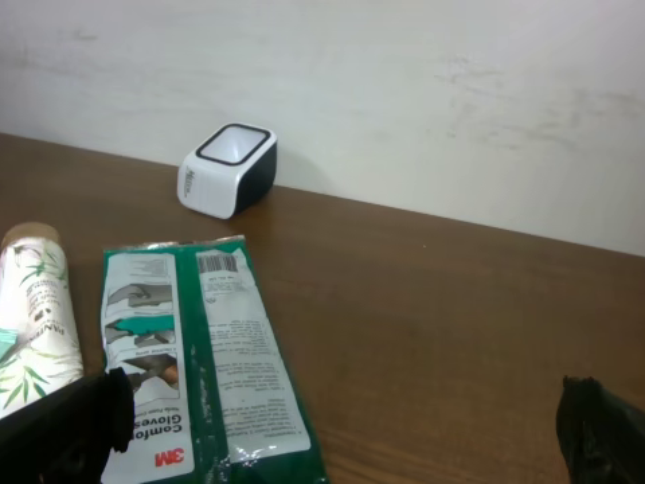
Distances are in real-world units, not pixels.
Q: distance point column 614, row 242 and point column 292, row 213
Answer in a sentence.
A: The vector from point column 614, row 242 to point column 292, row 213 has a length of 43.1 centimetres.
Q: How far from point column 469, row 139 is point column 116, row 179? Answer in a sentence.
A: distance from point column 116, row 179 to point column 469, row 139 is roughly 49.3 centimetres
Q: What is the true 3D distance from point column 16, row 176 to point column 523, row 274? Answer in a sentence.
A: The actual distance between point column 16, row 176 and point column 523, row 274 is close to 67.6 centimetres.
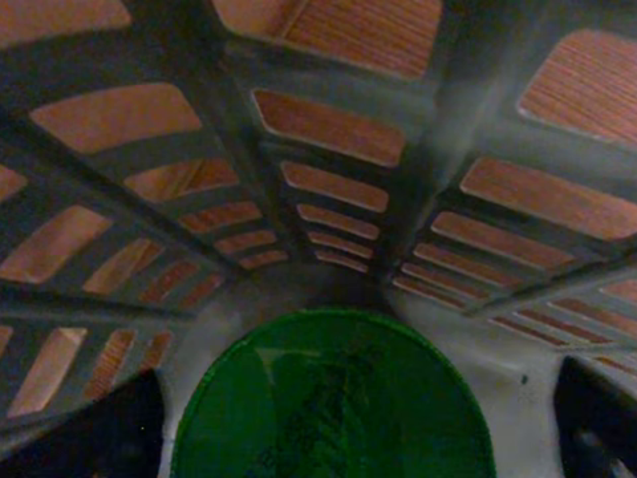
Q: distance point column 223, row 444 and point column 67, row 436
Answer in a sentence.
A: The vector from point column 223, row 444 to point column 67, row 436 has a length of 2.6 centimetres.
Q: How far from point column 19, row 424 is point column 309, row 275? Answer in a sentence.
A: distance from point column 309, row 275 to point column 19, row 424 is roughly 9.5 centimetres
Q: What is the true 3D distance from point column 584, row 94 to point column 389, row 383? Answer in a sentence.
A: The actual distance between point column 584, row 94 and point column 389, row 383 is close to 19.3 centimetres.
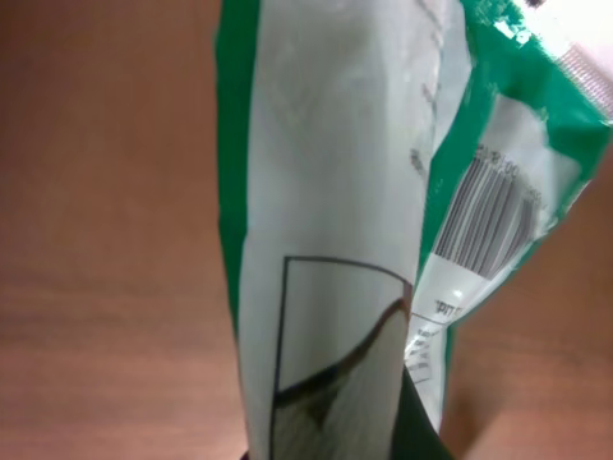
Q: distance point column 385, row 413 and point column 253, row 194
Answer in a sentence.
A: The vector from point column 385, row 413 to point column 253, row 194 has a length of 3.9 centimetres.
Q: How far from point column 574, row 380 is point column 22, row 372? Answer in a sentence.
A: distance from point column 22, row 372 to point column 574, row 380 is roughly 63.7 centimetres
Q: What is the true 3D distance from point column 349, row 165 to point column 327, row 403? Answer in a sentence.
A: The actual distance between point column 349, row 165 and point column 327, row 403 is close to 3.6 centimetres.
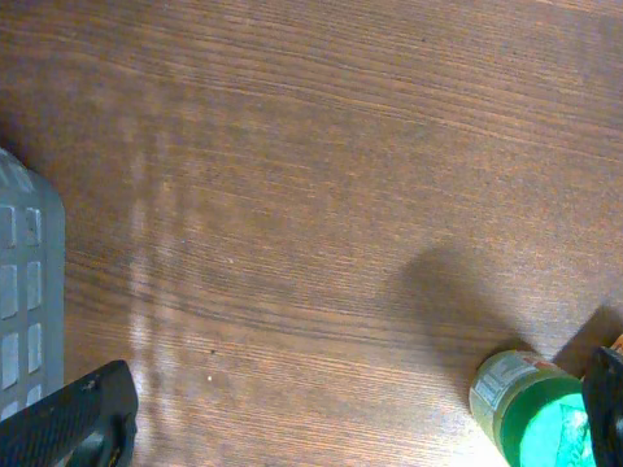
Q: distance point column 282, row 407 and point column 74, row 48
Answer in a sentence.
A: The vector from point column 282, row 407 to point column 74, row 48 has a length of 29.4 centimetres.
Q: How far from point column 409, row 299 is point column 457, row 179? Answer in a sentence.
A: distance from point column 457, row 179 to point column 409, row 299 is roughly 9.3 centimetres
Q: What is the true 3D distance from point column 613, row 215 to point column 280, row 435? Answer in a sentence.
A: The actual distance between point column 613, row 215 and point column 280, row 435 is close to 29.2 centimetres.
